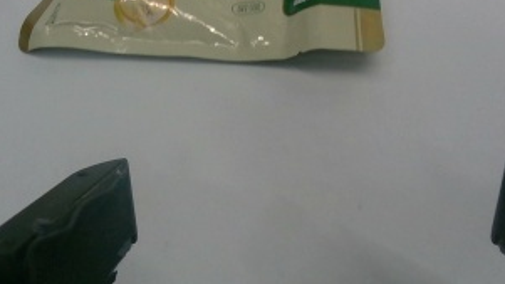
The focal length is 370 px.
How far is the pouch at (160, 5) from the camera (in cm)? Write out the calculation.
Physical size ≈ 17.8 cm
Edge pixels: (37, 5), (380, 5)
Apparent size = 380 − 37 = 343 px
Depth = focal length × physical size / apparent size = 370 × 17.8 / 343 = 19.2 cm
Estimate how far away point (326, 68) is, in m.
0.18
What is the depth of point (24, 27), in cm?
18.4
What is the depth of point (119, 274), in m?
0.13
